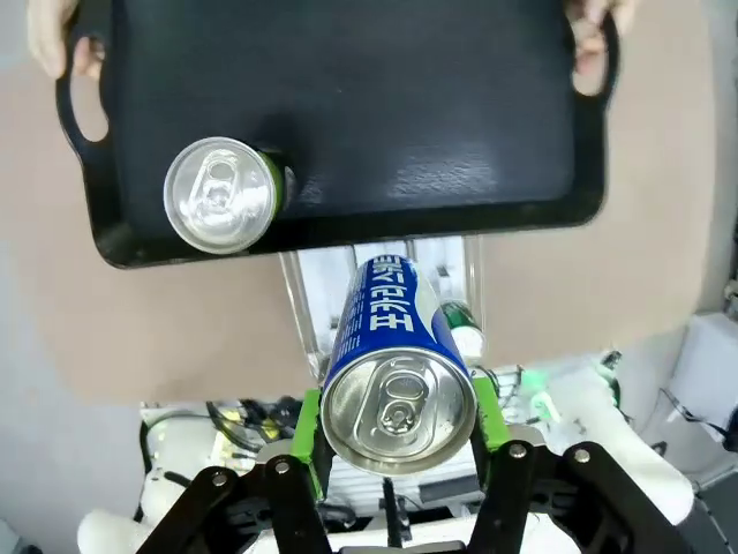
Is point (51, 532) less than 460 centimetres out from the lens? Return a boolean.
true
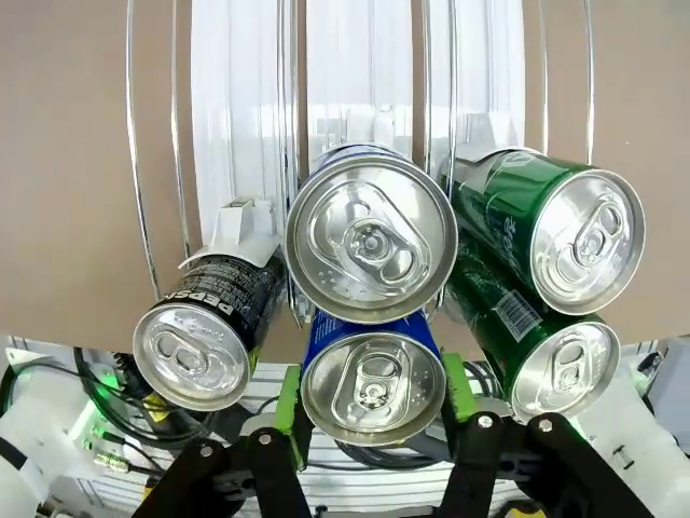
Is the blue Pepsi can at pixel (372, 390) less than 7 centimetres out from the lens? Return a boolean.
false
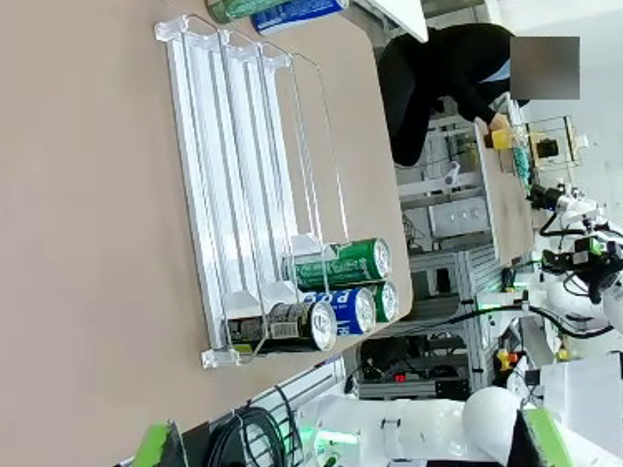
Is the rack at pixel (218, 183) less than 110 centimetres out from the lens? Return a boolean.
true
